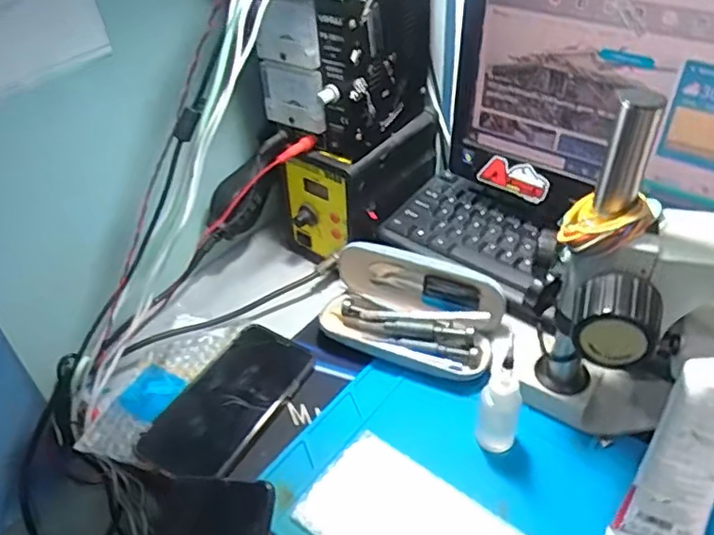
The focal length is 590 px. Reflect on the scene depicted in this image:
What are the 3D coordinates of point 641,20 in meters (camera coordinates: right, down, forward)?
(0.208, -0.182, 0.434)

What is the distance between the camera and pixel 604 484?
0.45 m

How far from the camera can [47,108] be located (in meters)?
0.47

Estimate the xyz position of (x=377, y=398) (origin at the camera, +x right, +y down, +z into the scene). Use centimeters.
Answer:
(1.8, 11.5, 51.8)

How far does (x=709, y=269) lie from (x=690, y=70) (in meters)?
0.16

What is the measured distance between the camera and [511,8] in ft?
1.59

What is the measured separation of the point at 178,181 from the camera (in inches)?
18.87

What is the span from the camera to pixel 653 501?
15.34 inches

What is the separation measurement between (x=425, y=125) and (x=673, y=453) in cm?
38.3

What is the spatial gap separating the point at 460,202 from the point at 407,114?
10.9 cm

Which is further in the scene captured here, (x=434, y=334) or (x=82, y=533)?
(x=82, y=533)

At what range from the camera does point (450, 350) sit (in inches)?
20.78

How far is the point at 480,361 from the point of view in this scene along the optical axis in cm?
52.0

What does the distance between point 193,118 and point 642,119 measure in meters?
0.32

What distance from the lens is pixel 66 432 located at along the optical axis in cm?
52.0

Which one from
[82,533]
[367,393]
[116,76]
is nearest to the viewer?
[116,76]

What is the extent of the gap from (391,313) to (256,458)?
0.579ft

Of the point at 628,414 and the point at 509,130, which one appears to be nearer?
the point at 628,414

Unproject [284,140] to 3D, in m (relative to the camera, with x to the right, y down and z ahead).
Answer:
(-0.069, -0.121, 0.562)

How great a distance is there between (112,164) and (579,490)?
485 mm

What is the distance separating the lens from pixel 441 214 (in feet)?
2.02

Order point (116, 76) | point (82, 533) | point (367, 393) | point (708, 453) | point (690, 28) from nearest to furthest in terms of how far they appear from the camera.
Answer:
point (708, 453) < point (690, 28) < point (116, 76) < point (367, 393) < point (82, 533)

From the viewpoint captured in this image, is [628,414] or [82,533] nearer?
[628,414]
